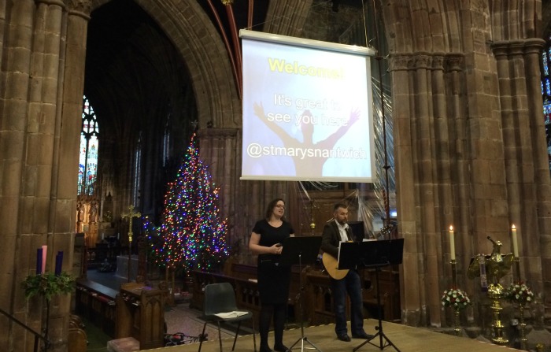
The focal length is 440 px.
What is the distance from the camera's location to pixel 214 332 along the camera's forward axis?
778 centimetres

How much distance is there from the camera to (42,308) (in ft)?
14.9

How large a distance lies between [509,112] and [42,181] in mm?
6933

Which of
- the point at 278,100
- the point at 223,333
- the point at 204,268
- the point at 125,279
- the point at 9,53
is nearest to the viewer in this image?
the point at 9,53

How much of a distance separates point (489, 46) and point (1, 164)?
731 cm

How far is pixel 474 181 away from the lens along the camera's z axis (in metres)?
6.84

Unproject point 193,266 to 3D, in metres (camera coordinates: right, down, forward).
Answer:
(-2.29, 2.52, 12.10)

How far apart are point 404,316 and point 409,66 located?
4062 mm

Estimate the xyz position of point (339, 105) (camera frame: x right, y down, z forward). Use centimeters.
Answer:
(101, -110, 684)

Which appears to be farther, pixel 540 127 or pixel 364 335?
pixel 540 127

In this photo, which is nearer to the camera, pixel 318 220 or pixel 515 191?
pixel 515 191

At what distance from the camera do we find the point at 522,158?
705cm

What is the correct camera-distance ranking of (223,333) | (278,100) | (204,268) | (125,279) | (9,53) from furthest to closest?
(125,279) > (204,268) > (223,333) > (278,100) > (9,53)

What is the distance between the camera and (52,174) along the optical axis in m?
4.77

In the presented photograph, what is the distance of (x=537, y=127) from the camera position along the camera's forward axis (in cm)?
714

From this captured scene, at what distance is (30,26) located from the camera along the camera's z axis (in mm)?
4703

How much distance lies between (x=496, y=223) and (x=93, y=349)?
6760 millimetres

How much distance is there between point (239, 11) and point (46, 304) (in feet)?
37.4

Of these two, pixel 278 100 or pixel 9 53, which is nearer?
pixel 9 53

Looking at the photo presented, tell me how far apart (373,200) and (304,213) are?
2.38 meters

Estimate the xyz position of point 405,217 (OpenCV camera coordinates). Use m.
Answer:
(2.05, 0.66, 6.87)

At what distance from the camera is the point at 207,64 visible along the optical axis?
14023mm

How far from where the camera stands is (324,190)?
14297 mm
